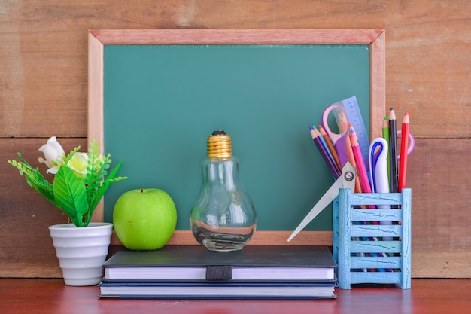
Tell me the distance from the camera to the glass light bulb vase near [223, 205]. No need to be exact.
Approximately 898 mm
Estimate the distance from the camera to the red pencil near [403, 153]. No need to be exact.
Approximately 883 mm
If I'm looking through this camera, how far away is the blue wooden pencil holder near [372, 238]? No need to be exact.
Approximately 877 mm
